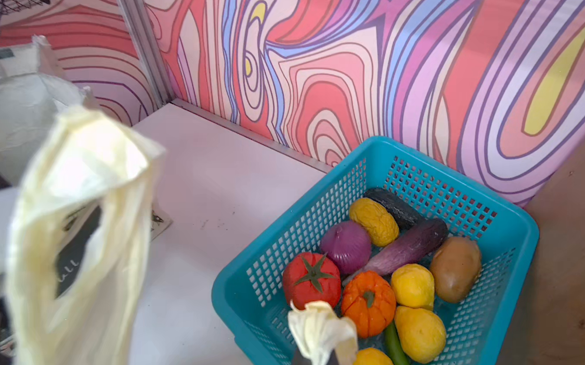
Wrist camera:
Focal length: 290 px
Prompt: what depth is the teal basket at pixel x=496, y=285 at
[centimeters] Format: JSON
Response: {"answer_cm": 32.9}

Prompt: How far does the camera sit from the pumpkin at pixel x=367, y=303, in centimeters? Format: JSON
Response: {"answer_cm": 34.5}

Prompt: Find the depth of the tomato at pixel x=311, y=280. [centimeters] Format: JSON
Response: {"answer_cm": 36.5}

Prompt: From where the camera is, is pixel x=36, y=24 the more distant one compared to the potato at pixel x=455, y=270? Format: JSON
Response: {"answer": true}

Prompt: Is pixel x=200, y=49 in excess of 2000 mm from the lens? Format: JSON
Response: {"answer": false}

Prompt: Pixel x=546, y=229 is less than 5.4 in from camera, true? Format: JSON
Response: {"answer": false}

